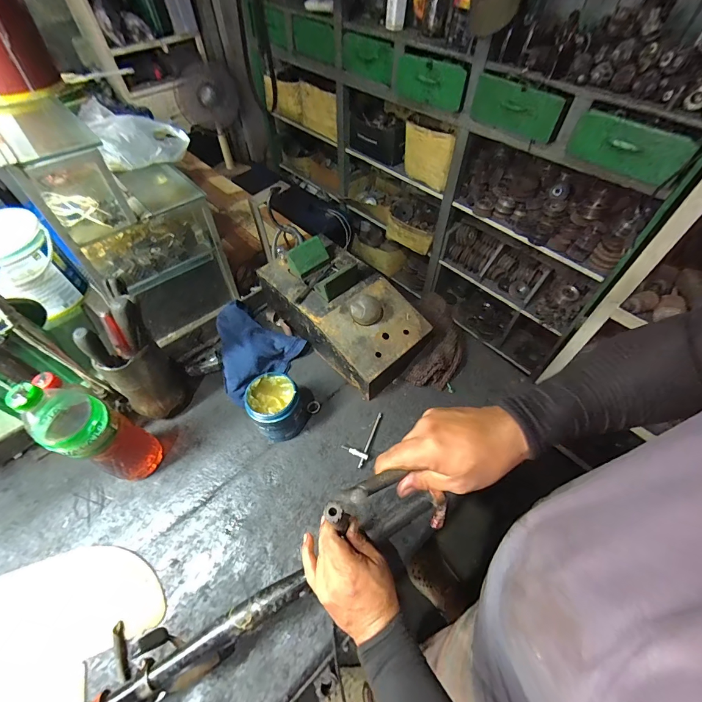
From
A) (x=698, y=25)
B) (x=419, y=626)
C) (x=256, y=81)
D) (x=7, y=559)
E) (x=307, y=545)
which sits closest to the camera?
(x=307, y=545)

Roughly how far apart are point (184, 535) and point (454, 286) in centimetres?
158.1

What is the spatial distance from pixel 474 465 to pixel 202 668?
429 mm

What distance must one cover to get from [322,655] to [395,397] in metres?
0.405

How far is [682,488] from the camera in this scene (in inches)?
9.59

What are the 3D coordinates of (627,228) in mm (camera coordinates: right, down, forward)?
(790, -350, 986)

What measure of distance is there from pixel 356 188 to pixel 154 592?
1.909 m

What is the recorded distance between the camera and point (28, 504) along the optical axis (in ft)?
1.913

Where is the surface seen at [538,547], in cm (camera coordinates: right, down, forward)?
(19.1, 20.1, 35.1)

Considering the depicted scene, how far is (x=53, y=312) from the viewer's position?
87.0cm

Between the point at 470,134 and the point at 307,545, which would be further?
the point at 470,134

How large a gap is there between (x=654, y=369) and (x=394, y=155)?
1.413 m

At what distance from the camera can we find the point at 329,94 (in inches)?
58.34

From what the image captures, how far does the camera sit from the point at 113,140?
2.056ft

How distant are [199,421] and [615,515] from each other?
2.076 ft

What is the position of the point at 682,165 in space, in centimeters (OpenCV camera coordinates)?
(73.3, -40.9, 76.1)

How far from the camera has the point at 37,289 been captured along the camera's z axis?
0.822m

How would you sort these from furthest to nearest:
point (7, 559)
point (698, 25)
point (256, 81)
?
point (256, 81) > point (698, 25) > point (7, 559)

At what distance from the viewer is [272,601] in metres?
0.435

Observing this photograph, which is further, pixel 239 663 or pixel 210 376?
pixel 210 376

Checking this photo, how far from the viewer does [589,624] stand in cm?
26.4

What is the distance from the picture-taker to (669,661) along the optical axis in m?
0.197

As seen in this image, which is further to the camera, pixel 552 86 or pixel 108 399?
pixel 552 86
